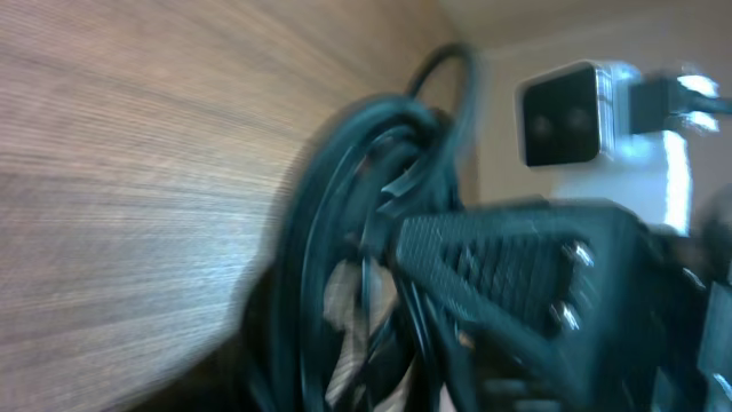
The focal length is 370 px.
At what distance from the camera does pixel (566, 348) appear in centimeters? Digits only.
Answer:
11.5
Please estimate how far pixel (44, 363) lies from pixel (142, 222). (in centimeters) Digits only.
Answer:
8.1
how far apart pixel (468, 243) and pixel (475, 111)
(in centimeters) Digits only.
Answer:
85.3
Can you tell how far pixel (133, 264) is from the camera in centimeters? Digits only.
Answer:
21.4
